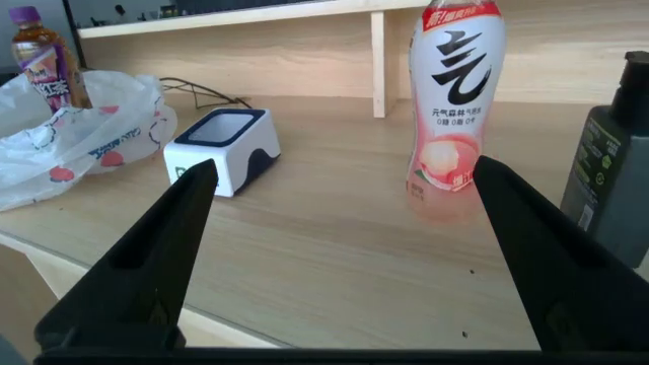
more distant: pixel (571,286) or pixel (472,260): pixel (472,260)
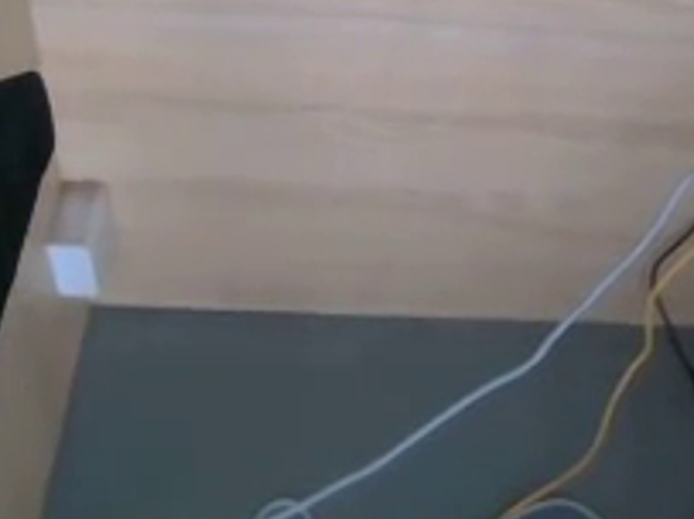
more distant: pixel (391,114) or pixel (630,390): pixel (630,390)
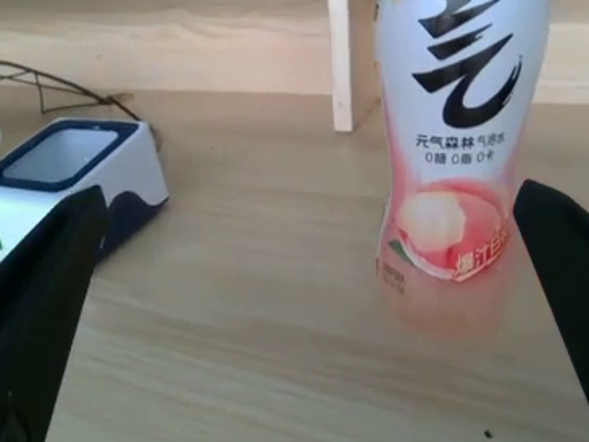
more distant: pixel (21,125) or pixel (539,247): pixel (21,125)
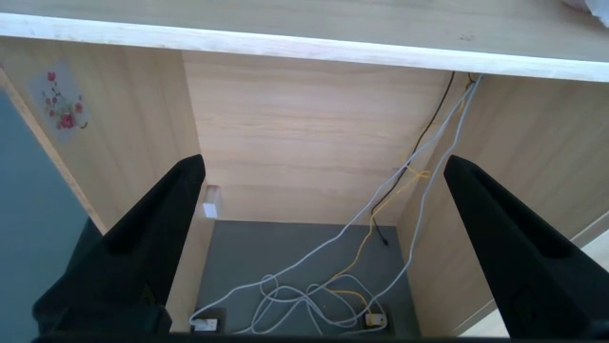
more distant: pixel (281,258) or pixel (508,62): pixel (281,258)
